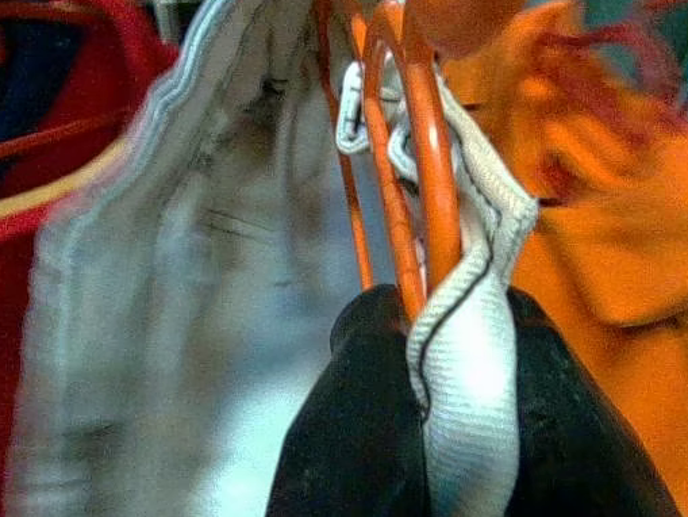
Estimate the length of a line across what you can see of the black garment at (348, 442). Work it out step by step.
Physical size ≈ 1.6 cm
Endpoints: (291, 428), (424, 462)
Size in pixels = √((424 − 291)² + (462 − 428)²) = 137 px
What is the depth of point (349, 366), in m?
0.067
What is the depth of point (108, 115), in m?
0.330
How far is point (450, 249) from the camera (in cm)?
6.9
